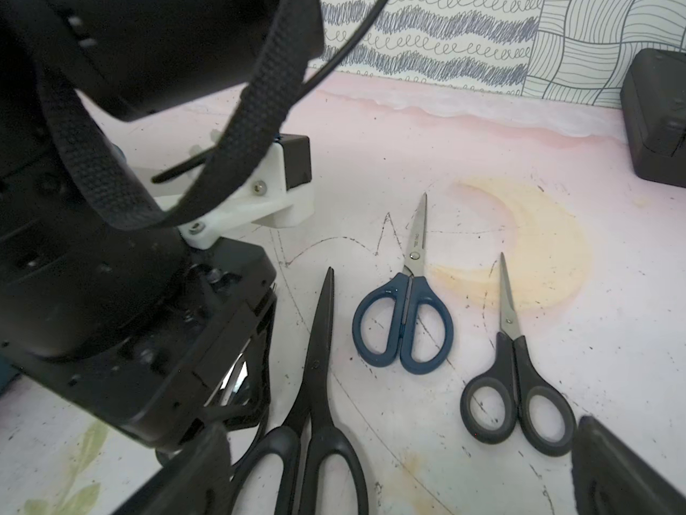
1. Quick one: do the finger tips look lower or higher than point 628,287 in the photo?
Lower.
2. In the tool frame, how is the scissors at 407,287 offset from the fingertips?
Right 0.6 centimeters, down 6.4 centimeters and forward 15.8 centimeters.
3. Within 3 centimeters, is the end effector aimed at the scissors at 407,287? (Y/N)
N.
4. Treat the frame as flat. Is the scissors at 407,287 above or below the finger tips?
Above.
